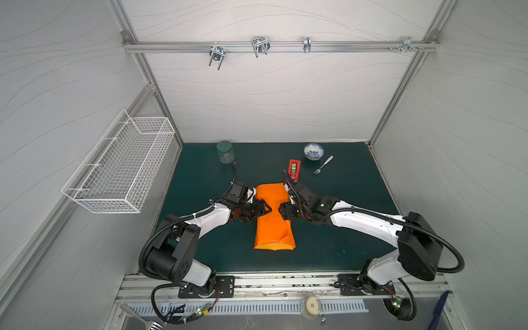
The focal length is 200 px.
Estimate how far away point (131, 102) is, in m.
0.838
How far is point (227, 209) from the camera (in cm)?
63.6
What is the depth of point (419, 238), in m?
0.483
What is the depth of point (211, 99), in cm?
104.2
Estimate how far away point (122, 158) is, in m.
0.735
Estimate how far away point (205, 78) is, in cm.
95.7
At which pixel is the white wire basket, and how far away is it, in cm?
(118, 174), 70.0 cm
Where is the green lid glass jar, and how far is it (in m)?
(225, 149), 1.074 m
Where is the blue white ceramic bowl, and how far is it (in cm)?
(313, 151), 118.2 cm
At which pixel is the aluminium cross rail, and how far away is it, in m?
(396, 46), 0.819 m
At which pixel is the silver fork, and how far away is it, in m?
(318, 171), 1.115 m
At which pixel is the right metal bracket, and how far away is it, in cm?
(408, 44), 78.6 cm
